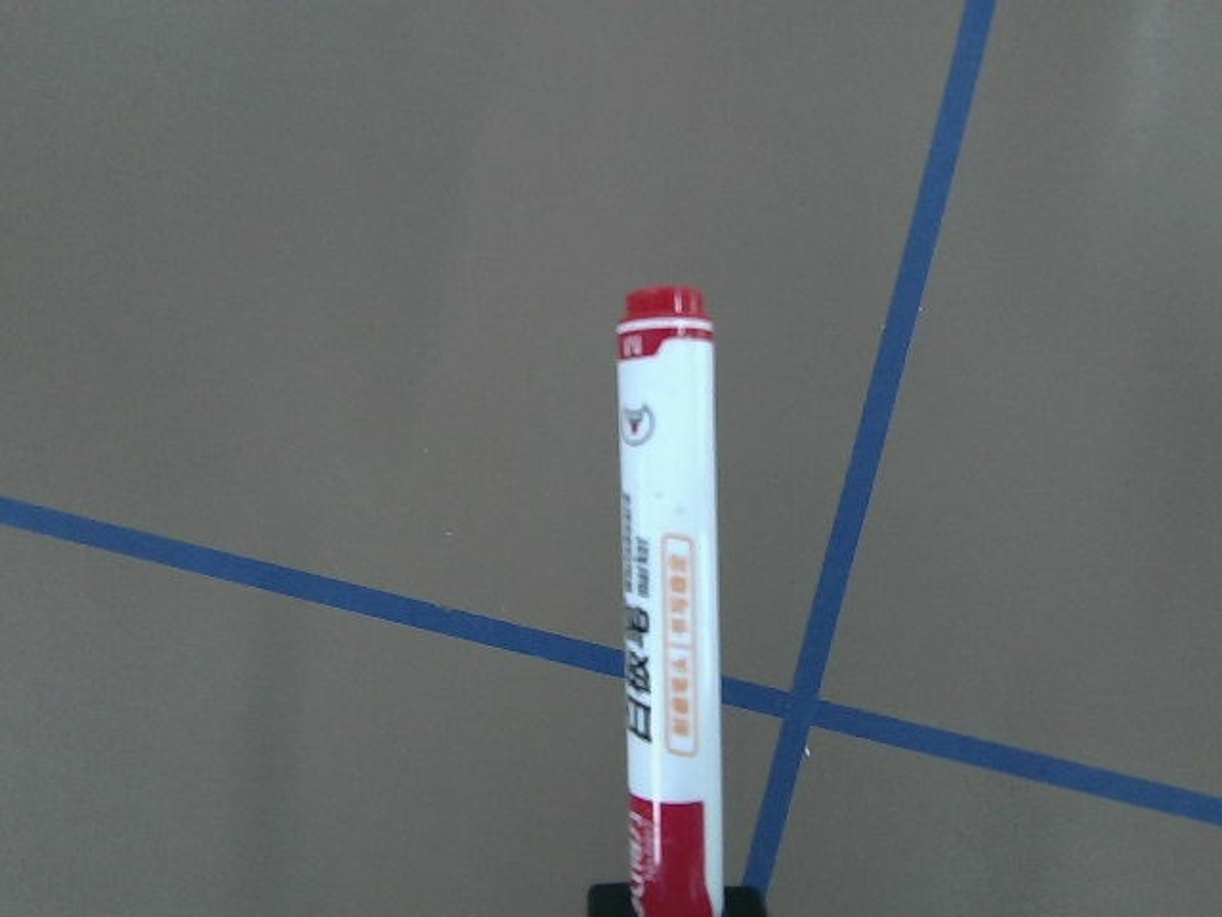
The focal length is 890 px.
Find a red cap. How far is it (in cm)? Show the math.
Position in the image: (655, 300)
Endpoints: (626, 304), (703, 302)
Size in pixels = √((703 − 626)² + (304 − 302)²) = 77 px
Physical size ≈ 1.1 cm
Depth = focal length × physical size / size in pixels = 890 × 1.1 / 77 = 12.7 cm
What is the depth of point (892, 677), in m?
0.321
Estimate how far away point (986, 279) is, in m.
0.311
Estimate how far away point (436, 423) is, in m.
0.322
